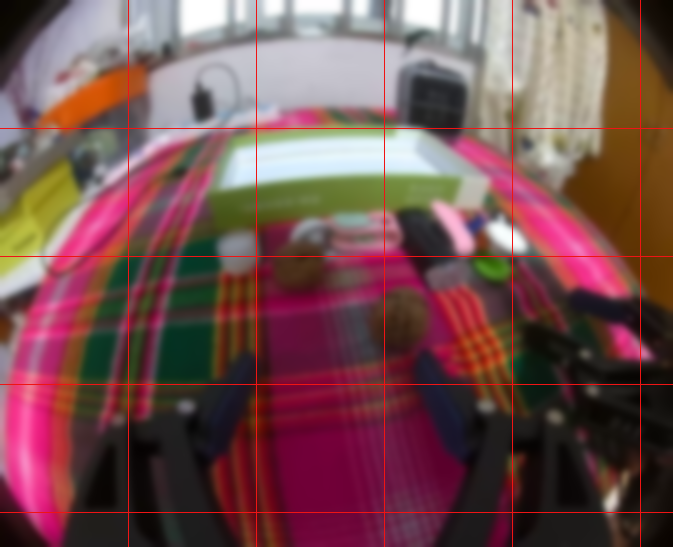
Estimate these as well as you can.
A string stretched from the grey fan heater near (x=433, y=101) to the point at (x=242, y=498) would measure 0.462 m.
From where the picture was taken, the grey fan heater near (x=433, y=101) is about 0.294 m away.
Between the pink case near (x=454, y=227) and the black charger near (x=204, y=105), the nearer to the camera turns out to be the pink case.
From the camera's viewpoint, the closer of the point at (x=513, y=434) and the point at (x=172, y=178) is the point at (x=513, y=434).
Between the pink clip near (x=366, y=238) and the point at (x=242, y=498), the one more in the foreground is the point at (x=242, y=498).
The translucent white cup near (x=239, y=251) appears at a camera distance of 0.149 m.
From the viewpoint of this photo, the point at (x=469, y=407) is 0.071 m away.
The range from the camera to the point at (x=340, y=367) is 0.121 m.
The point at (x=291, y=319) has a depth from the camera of 0.138 m.
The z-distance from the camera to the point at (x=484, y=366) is 0.119 m.
